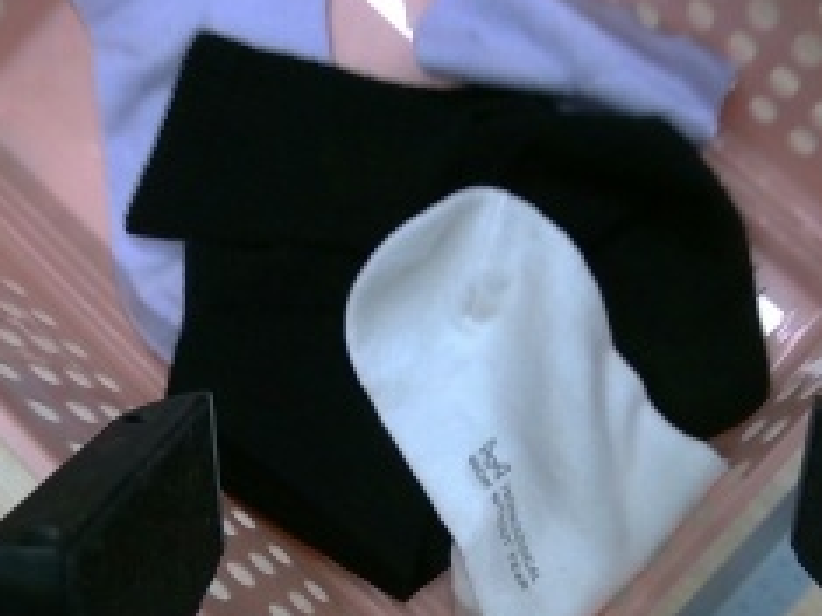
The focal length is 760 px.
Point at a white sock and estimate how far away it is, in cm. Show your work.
Position in the image: (561, 477)
Endpoints: (385, 246), (615, 589)
Size in pixels = √((615 - 385)² + (589 - 246)²) = 413 px
Real size ≈ 10.8 cm
Distance = focal length · real size / size in pixels = 760 · 10.8 / 413 = 19.9 cm
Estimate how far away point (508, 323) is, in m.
0.21
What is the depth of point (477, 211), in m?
0.21
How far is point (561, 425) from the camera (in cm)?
20.0
